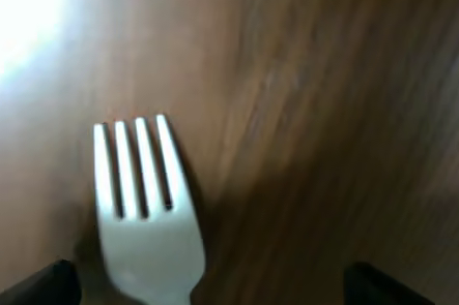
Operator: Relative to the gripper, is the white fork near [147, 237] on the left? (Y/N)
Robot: Y.
